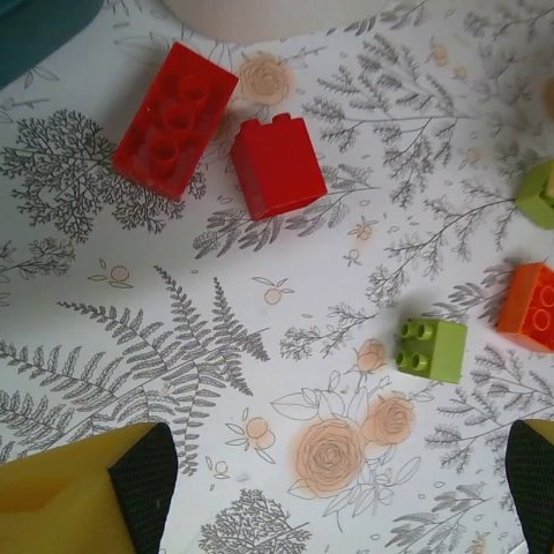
Were the photo reflected across its vertical midline, where would the orange lego at (536, 305) end up, right or left? left
Would you be wrong to say the green lego at (432, 349) is in neither the centre nor the left of the picture? no
For someone facing the camera, would it be right to tell them the green lego at (432, 349) is on their left compared to the orange lego at (536, 305)? no
